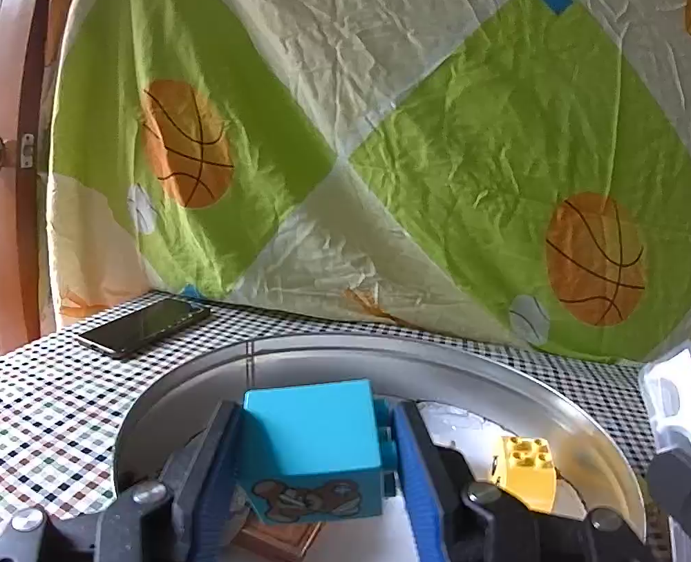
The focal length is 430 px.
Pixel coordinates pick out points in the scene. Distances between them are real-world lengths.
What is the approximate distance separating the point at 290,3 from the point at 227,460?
0.489m

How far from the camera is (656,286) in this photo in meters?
0.430

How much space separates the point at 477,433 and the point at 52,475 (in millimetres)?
298

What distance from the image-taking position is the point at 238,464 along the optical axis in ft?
0.335

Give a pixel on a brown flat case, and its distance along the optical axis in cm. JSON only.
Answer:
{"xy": [281, 539], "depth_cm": 17.0}

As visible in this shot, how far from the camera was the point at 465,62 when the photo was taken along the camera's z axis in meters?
0.405

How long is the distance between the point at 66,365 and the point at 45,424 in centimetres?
10.2

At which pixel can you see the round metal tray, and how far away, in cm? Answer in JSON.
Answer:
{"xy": [502, 380], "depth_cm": 28.5}

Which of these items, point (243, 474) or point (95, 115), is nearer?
point (243, 474)

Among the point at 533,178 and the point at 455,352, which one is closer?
the point at 455,352

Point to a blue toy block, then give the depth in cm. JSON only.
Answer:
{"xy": [312, 449], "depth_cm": 10.4}

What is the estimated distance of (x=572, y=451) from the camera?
0.229m

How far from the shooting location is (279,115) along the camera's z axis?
467mm

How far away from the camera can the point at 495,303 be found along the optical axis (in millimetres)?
492

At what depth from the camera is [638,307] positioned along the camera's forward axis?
443 mm

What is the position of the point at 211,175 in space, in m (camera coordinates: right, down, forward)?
(-0.160, -0.129, 0.483)

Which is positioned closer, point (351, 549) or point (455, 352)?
point (351, 549)

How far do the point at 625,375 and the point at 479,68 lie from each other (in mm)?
407

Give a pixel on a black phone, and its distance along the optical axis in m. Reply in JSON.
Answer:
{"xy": [143, 325], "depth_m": 0.426}

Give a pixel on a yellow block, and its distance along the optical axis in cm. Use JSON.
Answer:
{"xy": [526, 460], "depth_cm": 21.2}

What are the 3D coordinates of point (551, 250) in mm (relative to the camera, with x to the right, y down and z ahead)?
(237, -37, 445)

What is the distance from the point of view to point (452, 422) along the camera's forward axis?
305 mm
